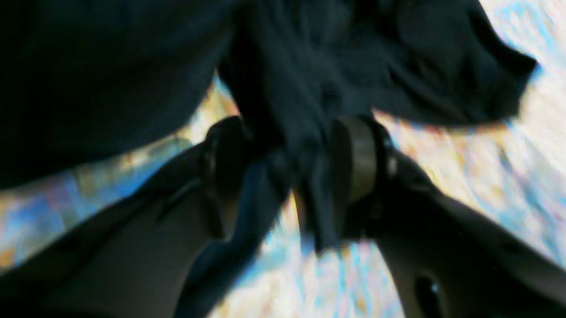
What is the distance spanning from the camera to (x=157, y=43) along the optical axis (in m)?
0.18

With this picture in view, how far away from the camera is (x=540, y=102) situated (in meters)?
0.29

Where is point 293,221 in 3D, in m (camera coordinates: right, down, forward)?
(0.007, 0.044, 0.205)

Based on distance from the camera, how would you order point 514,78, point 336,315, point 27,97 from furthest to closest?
1. point 514,78
2. point 336,315
3. point 27,97

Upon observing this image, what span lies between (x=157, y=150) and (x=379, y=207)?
143mm

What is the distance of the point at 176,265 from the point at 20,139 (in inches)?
5.64

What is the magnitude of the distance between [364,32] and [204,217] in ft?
0.66

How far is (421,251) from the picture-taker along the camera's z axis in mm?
73

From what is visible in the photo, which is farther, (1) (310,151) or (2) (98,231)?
(1) (310,151)

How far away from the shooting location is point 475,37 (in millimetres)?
256

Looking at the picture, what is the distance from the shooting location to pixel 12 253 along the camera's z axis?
16.1 cm

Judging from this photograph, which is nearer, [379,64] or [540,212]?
[379,64]

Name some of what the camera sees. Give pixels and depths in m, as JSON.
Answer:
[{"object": "t-shirt", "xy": [110, 37], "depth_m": 0.173}]

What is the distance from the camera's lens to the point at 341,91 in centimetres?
22.0

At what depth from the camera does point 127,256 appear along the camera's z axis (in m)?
0.06

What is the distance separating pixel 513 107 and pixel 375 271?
20.9 centimetres

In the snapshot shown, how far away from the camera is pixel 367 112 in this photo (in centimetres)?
22.5

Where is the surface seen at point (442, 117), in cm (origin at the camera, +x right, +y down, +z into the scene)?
(13.9, -3.6, 24.7)
